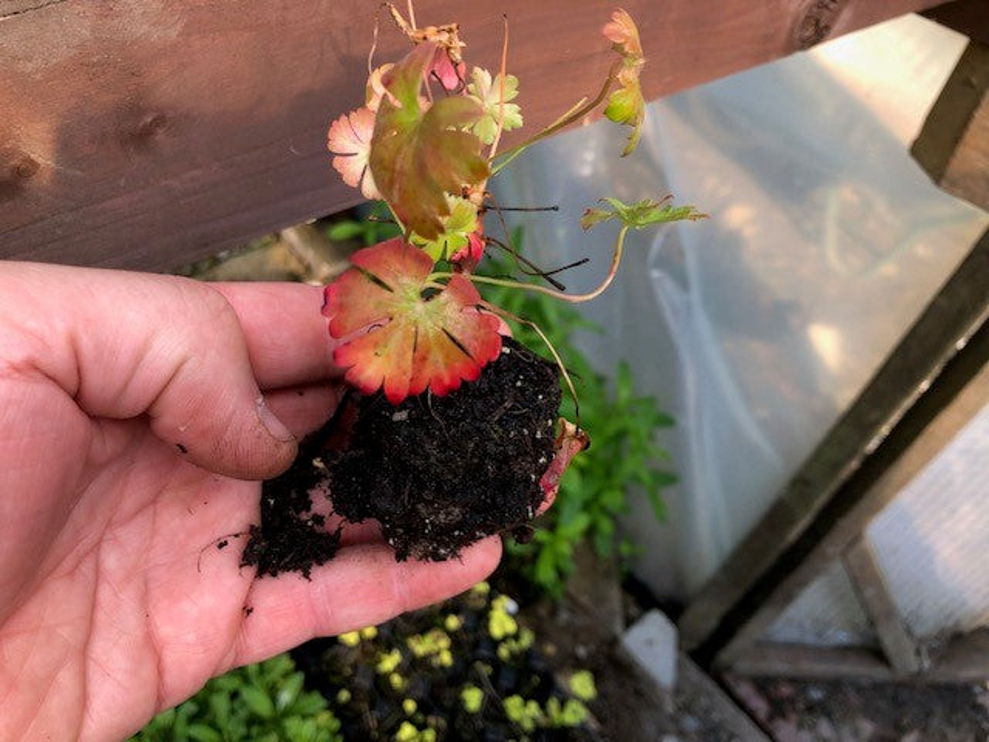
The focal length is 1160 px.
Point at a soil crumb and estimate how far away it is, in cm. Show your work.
Pixel: (450, 459)
Edges: (342, 515), (558, 398)
Size in pixels = √((558 - 342)² + (515 - 398)²) = 246 px
True size ≈ 5.9 cm
Depth = focal length · true size / size in pixels = 1160 · 5.9 / 246 = 27.8 cm
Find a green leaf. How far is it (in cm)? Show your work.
Pixel: (424, 147)
Edges: (418, 45), (430, 238)
Size in pixels = √((430 - 418)² + (238 - 45)²) = 193 px
True size ≈ 3.5 cm
Depth = focal length · true size / size in pixels = 1160 · 3.5 / 193 = 21.0 cm
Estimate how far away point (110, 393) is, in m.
0.26
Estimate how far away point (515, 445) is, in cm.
27.3
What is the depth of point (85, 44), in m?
0.22
